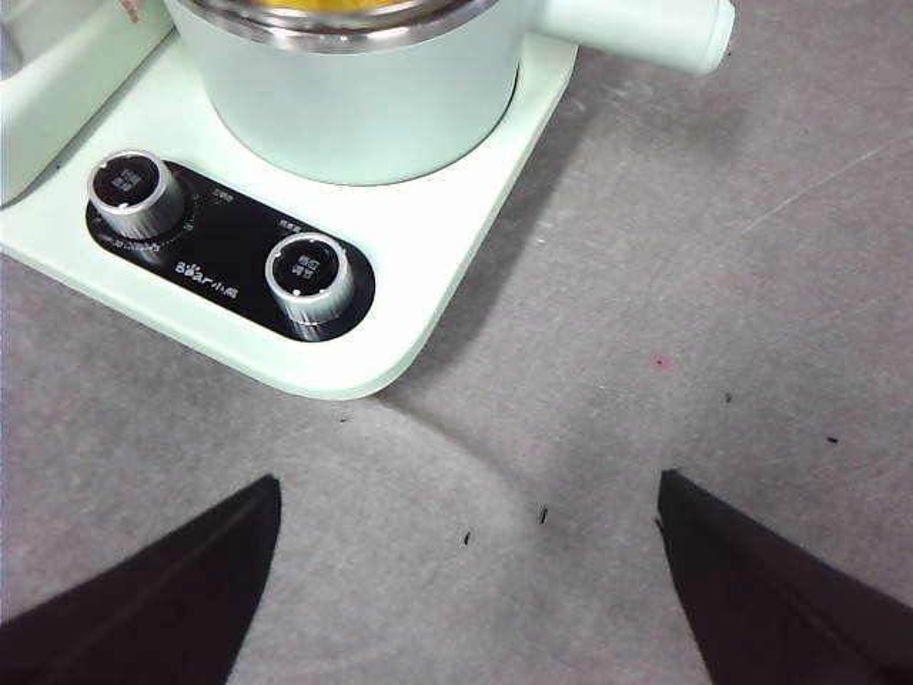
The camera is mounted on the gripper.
When the gripper slides sideways to push the lid at (x=290, y=24), which side of the gripper leads, left or right, from the camera's view?

left

Would shoving the lid at (x=290, y=24) rightward bring it closer to the middle of the picture?

yes

